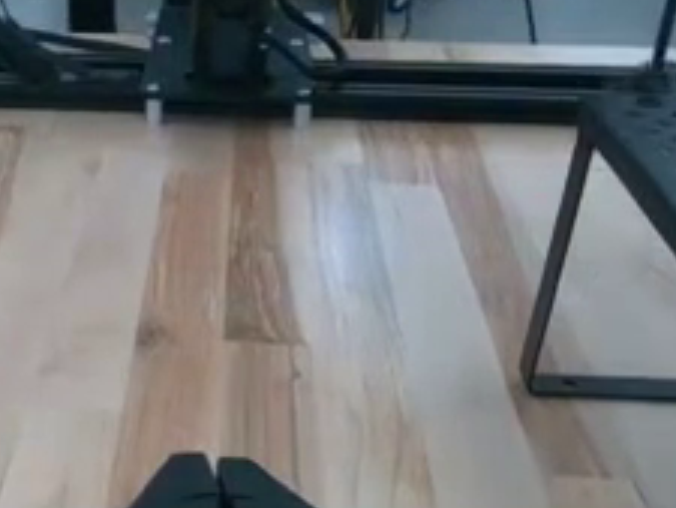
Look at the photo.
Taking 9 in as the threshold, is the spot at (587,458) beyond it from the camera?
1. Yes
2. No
1
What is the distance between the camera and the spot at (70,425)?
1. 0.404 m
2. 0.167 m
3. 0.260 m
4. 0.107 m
1
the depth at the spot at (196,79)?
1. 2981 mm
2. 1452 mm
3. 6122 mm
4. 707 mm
4
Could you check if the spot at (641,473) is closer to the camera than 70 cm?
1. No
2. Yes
2
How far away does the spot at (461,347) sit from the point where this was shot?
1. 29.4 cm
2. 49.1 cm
2
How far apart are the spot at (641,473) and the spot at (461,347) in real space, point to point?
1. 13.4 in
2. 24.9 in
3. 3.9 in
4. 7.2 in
3
